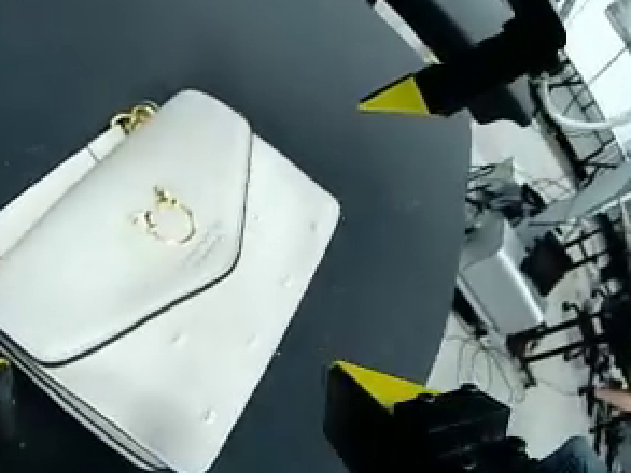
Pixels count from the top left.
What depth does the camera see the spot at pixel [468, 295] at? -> 1.957m
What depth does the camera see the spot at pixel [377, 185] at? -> 0.464m
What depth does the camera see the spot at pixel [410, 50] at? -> 0.695m
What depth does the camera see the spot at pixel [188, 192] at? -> 0.245m
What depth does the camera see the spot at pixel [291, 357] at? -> 0.317m
